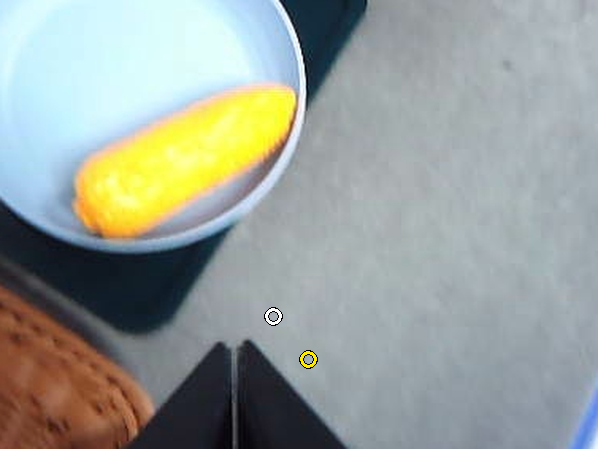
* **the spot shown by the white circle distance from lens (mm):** 415
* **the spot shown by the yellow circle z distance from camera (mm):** 412
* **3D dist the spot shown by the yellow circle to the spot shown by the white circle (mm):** 31
